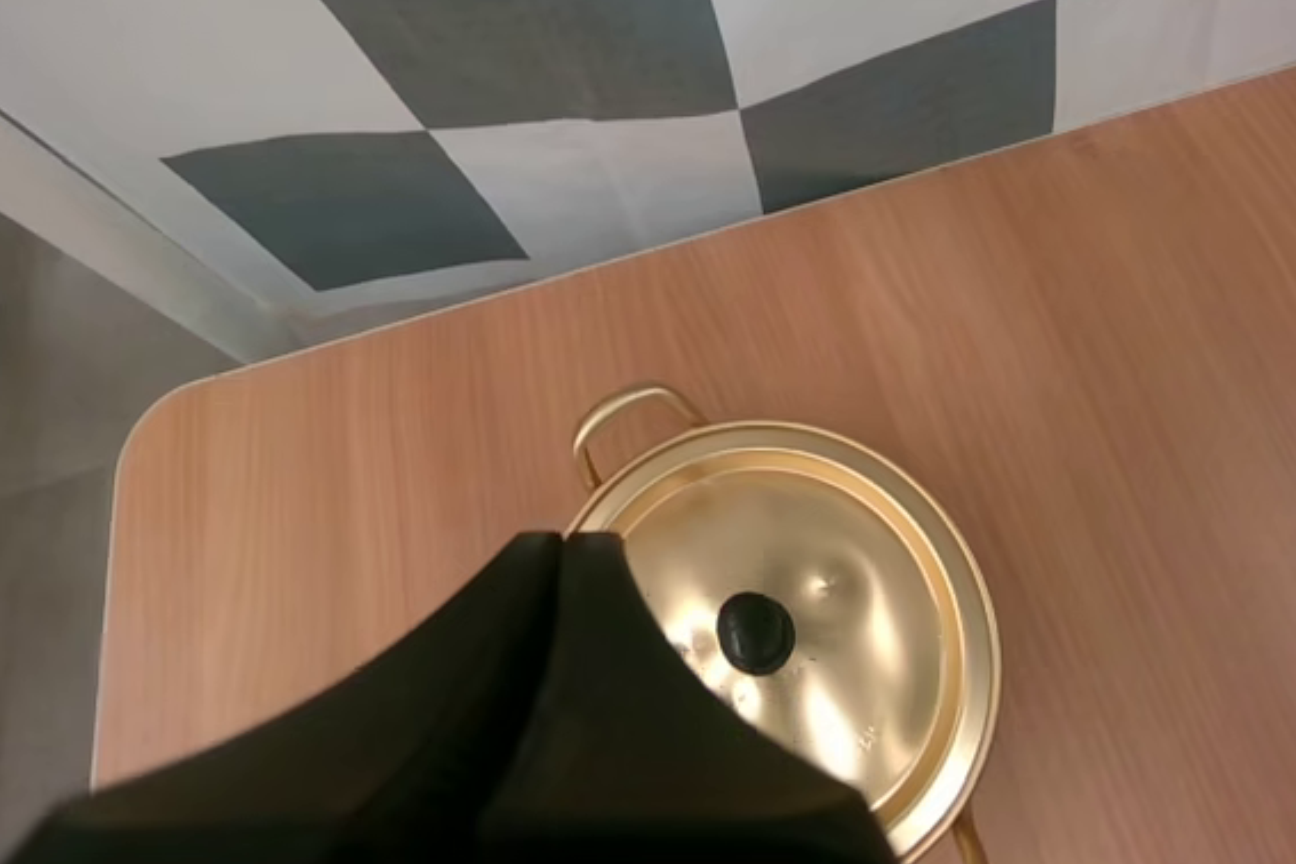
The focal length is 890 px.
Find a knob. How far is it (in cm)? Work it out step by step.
Position in the image: (757, 634)
Opposite edges: (755, 593), (755, 675)
Span in the image = 675 - 593 = 82 px
Actual span ≈ 2.7 cm
Distance from the camera = focal length · actual span / span in the image = 890 · 2.7 / 82 = 29.3 cm
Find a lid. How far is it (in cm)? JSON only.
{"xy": [865, 604], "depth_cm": 32.5}
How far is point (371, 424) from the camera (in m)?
0.48
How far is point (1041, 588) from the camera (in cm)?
37.6
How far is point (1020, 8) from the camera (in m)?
0.41
